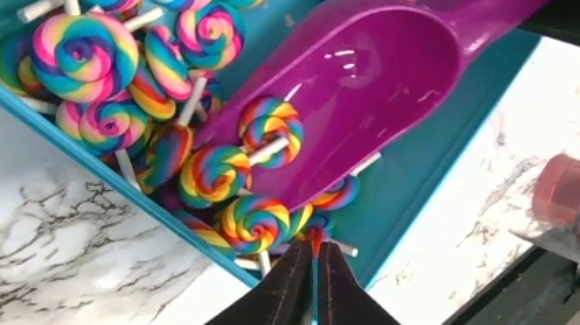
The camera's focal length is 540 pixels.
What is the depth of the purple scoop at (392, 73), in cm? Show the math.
Real span: about 5.7 cm
Endpoints: (325, 2), (429, 113)
Span in pixels = sqrt((429 - 325)^2 + (113 - 2)^2) = 152 px
Depth = focal length * real span / span in pixels = 540 * 5.7 / 152 = 20.2 cm
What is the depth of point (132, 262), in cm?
20.8
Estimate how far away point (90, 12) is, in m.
0.15
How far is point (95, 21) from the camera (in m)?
0.15
